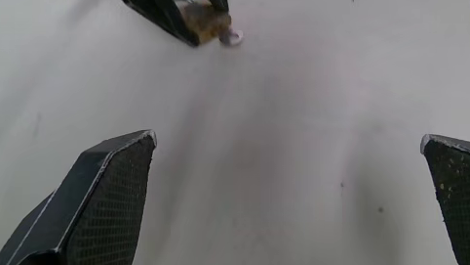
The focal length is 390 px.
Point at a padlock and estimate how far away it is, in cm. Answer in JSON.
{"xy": [204, 21], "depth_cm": 19.1}
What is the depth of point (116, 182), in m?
0.077
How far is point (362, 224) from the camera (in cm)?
12.9
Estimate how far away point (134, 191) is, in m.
0.089
